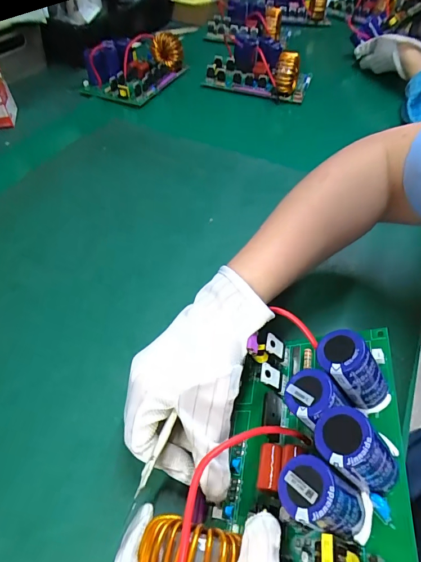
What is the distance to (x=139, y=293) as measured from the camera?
1.216ft

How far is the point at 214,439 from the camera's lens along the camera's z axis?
0.231 m

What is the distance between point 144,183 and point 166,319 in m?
0.215

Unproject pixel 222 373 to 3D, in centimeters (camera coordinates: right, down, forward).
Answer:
(0.8, 6.0, 22.9)

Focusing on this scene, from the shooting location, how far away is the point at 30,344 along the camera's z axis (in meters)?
0.329

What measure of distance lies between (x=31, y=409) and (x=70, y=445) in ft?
0.157

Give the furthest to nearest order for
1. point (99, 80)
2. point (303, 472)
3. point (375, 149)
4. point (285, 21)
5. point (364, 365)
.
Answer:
point (285, 21) > point (99, 80) > point (375, 149) > point (364, 365) > point (303, 472)

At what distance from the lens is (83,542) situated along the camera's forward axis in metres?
0.245

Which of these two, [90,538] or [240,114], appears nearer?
[90,538]

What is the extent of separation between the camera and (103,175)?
19.17 inches

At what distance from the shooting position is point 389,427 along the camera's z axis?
21.8 cm

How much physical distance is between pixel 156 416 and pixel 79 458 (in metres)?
0.100

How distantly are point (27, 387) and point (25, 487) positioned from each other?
0.078 m

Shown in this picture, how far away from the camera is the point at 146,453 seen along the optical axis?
0.757 feet

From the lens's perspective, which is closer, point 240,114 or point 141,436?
point 141,436

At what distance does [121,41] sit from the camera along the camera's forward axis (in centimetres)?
65.3

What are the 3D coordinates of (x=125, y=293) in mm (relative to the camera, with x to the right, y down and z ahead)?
(-88, 13, 368)

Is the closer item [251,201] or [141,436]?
[141,436]

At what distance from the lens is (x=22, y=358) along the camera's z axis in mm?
322

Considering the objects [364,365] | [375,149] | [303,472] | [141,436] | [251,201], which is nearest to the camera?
[303,472]

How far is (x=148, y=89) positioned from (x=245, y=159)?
0.823 ft

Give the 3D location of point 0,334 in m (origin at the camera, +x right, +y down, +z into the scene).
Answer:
(-0.199, 0.051, 0.334)

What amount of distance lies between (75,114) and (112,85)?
0.295 ft
